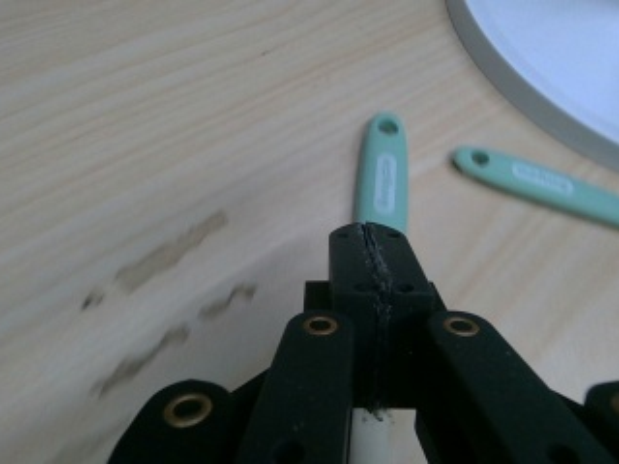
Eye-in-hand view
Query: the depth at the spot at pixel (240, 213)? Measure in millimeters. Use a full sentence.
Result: The spot at pixel (240, 213) sits 144mm from the camera.
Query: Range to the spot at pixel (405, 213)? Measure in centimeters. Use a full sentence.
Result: The spot at pixel (405, 213) is at a depth of 14.6cm.
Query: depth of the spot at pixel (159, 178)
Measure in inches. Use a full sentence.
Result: The spot at pixel (159, 178) appears at a camera distance of 5.8in.
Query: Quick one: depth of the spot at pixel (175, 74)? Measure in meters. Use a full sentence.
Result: The camera is separated from the spot at pixel (175, 74) by 0.168m.
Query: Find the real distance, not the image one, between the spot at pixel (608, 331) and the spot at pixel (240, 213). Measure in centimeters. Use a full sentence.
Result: The estimated distance from the spot at pixel (240, 213) to the spot at pixel (608, 331) is 13.2cm.
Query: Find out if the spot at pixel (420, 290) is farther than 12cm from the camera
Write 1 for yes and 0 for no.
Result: 0
